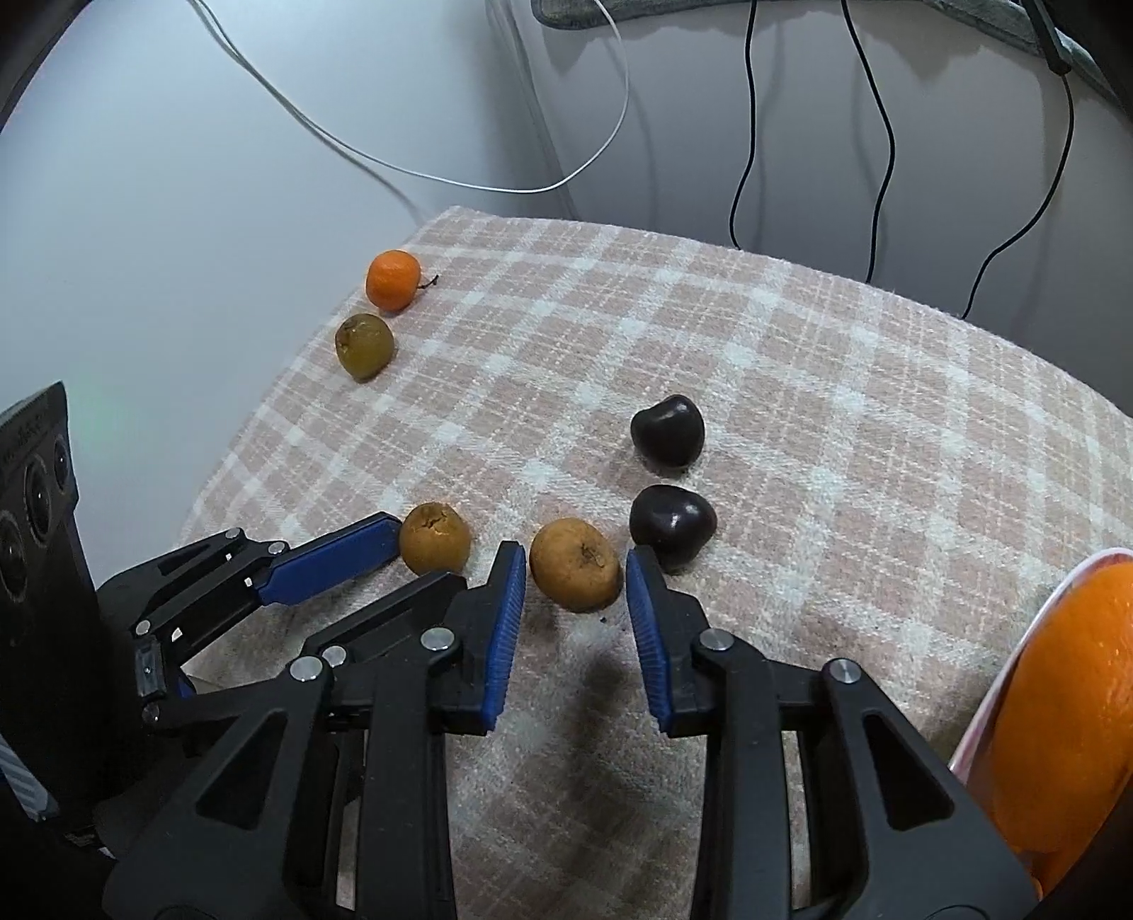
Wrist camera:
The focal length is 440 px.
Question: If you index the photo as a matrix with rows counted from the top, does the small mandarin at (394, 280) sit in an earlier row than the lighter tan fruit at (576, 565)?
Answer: Yes.

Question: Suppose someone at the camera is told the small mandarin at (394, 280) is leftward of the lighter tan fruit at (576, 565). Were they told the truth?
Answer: Yes.

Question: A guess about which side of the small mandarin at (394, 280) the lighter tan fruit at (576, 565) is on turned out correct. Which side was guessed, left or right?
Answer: Right.

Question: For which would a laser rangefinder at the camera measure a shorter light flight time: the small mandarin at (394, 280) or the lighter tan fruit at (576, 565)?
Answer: The lighter tan fruit.

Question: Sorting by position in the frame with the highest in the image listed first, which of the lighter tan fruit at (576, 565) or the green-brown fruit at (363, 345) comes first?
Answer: The green-brown fruit.

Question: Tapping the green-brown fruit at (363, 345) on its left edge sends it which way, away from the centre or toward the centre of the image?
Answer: Toward the centre.

